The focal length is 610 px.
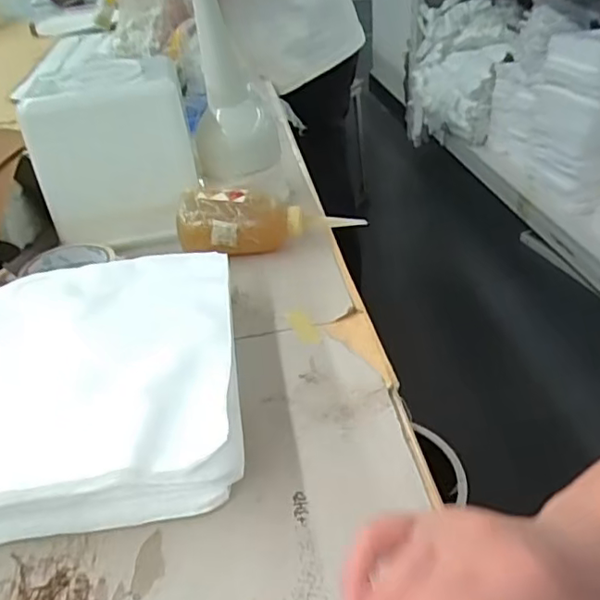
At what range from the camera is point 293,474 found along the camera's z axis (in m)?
0.372

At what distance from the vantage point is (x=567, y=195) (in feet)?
5.987

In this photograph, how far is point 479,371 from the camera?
1.984 m

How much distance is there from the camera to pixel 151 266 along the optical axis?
50.1 cm

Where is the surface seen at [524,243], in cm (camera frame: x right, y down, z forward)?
(76.3, -19.3, 206.6)

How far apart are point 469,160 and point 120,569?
85.54 inches

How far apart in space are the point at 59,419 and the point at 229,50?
83.0 cm

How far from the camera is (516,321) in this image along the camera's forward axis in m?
1.997

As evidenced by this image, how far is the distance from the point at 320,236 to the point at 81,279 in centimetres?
22.9

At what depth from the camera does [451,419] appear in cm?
195.8

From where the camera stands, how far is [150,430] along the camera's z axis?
348mm

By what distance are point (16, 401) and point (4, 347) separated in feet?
0.187

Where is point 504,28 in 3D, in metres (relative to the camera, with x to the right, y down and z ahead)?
(0.849, -1.130, 2.529)

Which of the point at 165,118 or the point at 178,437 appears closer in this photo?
the point at 178,437

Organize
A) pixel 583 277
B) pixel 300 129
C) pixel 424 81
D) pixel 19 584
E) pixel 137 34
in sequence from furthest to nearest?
pixel 424 81 → pixel 583 277 → pixel 300 129 → pixel 137 34 → pixel 19 584

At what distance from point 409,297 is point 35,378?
5.338ft

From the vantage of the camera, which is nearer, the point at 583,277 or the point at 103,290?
the point at 103,290

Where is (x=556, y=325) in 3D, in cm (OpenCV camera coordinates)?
(83.2, 8.3, 197.6)

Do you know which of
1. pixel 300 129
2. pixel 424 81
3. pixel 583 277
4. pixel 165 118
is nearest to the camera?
pixel 165 118

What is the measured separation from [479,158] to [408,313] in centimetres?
73.0

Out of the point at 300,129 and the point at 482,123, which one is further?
the point at 482,123

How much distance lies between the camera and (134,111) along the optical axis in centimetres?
57.0

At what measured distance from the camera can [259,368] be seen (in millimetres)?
451
